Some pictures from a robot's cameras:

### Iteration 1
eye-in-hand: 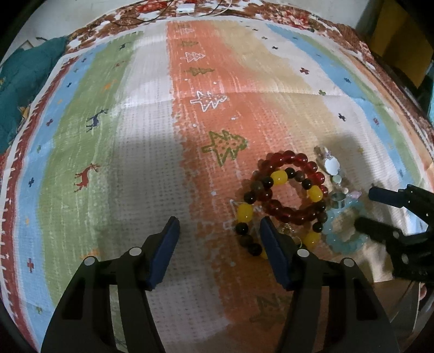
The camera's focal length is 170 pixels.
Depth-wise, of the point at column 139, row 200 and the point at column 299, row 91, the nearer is the point at column 139, row 200.
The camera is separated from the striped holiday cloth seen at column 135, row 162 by 0.137 metres.

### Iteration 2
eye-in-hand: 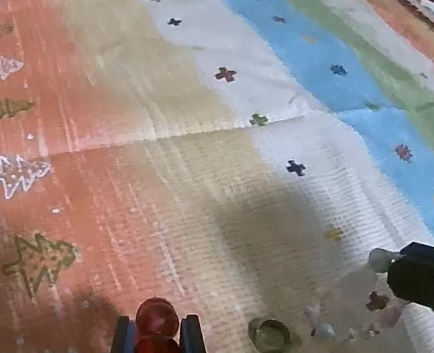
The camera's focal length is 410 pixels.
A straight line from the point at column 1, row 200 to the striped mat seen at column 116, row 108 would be 0.118 metres long.
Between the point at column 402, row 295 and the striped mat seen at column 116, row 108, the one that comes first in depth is the point at column 402, row 295.
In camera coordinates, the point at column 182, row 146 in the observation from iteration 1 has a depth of 0.148 metres.

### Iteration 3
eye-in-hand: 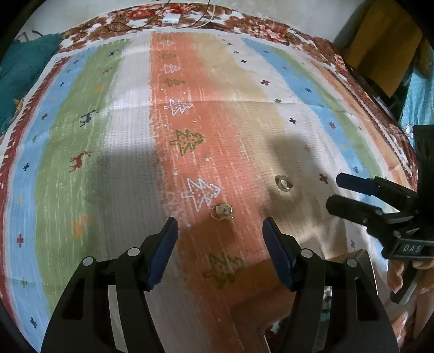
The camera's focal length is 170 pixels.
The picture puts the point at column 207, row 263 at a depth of 0.142 metres.
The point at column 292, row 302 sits 0.137 metres from the camera.
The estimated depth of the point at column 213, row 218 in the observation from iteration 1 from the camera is 0.124 metres.
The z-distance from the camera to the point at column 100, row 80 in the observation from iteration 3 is 0.219 metres.
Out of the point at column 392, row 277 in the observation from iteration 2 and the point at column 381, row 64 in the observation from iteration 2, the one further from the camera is the point at column 381, row 64 in the observation from iteration 2.
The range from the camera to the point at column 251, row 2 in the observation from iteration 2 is 0.512 metres.
